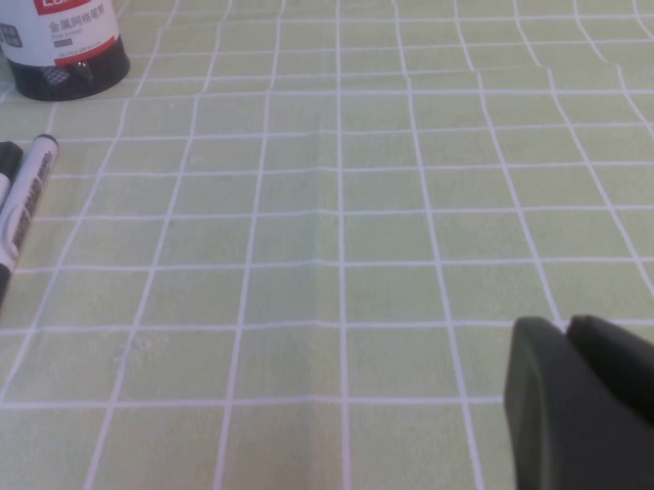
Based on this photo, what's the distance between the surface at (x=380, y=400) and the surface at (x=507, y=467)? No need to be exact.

~5cm

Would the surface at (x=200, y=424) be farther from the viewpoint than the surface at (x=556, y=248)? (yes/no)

no

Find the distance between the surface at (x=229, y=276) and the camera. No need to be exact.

~31cm

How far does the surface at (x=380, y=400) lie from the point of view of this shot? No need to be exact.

~26cm

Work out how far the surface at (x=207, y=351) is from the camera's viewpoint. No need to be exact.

~28cm

